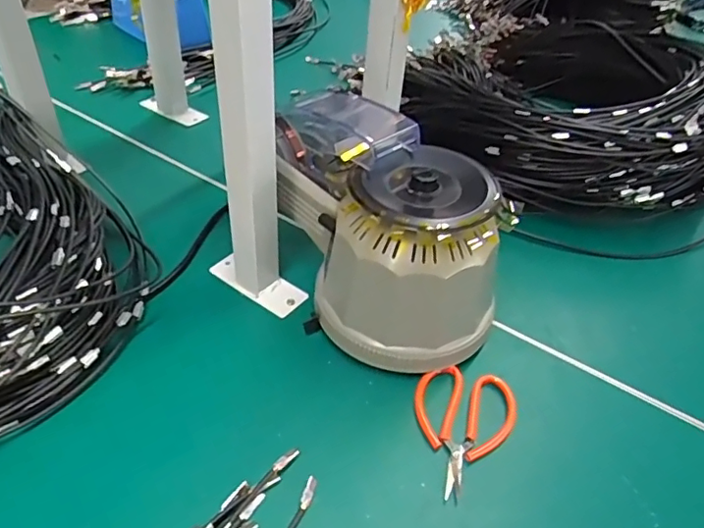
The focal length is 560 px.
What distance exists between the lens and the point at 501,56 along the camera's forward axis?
98.7 centimetres

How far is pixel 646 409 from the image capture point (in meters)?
0.47

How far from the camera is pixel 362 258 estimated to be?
0.43 m

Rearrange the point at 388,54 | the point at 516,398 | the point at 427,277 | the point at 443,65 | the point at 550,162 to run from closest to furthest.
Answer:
1. the point at 427,277
2. the point at 516,398
3. the point at 388,54
4. the point at 550,162
5. the point at 443,65

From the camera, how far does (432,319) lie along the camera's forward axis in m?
0.45

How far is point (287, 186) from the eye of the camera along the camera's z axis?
0.52m

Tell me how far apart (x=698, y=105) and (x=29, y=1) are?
1.15 metres

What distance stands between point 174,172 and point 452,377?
43.5 cm

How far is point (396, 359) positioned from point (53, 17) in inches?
37.89

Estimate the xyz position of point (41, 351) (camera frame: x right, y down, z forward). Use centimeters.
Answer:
(-23.9, 6.8, 43.1)

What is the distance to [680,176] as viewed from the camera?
628 millimetres

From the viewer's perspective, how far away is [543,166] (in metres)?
0.63

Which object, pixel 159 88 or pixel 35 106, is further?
pixel 159 88

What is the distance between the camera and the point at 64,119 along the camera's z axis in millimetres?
762

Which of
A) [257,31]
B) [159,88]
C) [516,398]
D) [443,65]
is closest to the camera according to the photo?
[257,31]

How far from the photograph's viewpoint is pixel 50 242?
1.505 feet

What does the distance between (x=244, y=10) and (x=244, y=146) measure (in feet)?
0.33

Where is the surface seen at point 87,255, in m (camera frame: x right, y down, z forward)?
(-0.221, -0.007, 0.471)

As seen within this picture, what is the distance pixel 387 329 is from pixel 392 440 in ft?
0.28

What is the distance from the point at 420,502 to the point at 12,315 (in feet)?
1.07

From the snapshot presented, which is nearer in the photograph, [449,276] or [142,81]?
[449,276]

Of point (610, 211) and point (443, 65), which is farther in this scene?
point (443, 65)

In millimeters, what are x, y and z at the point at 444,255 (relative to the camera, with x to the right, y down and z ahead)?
(69, -6, 418)
